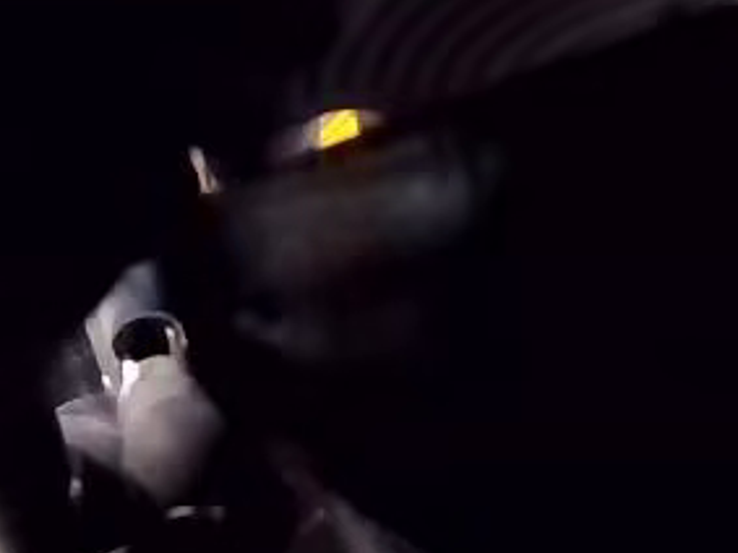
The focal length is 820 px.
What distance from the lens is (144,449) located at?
0.12 meters

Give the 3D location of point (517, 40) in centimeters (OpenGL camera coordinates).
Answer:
(1.7, 2.8, -11.0)

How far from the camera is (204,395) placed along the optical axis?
121 mm

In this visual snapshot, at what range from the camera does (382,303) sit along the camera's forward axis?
0.11m

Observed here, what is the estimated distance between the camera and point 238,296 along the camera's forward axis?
0.11 m

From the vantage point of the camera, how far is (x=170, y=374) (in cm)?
12.3

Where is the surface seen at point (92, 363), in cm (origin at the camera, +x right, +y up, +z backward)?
(-4.4, -1.4, -12.7)

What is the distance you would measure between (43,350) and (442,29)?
0.199 ft

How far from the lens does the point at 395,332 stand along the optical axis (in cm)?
11.0

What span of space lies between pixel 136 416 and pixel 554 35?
0.07 metres

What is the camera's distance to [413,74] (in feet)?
0.35

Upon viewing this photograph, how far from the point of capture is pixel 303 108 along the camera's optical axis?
85 mm

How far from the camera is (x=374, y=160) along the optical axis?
0.404 ft

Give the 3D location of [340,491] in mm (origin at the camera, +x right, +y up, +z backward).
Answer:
(-4, -28, -106)
